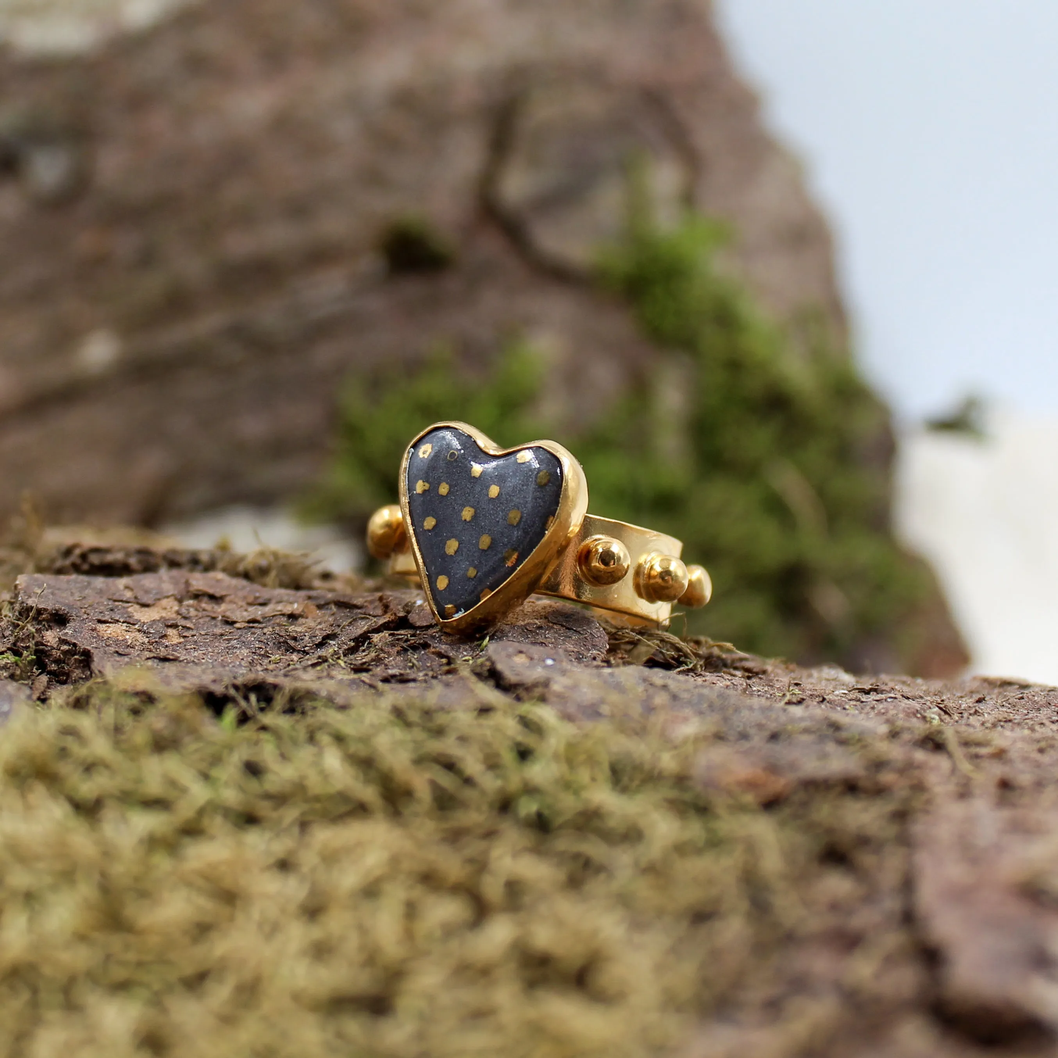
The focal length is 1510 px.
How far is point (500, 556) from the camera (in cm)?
10.4
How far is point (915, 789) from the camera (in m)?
0.078
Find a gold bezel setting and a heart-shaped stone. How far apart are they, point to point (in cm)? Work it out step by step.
Gold bezel setting: pixel (538, 553), depth ~ 10.3 cm
Heart-shaped stone: pixel (476, 514), depth ~ 10.6 cm
Gap across the image ~ 0.5 cm
Depth gap = 10.6 - 10.3 = 0.3 cm
Total distance = sqrt(gap across the image**2 + depth gap**2) = sqrt(0.5**2 + 0.3**2) = 0.6 cm
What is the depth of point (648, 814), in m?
0.075
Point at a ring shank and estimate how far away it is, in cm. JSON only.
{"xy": [574, 580], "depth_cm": 10.6}
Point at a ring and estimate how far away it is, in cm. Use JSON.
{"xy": [519, 537], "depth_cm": 10.4}
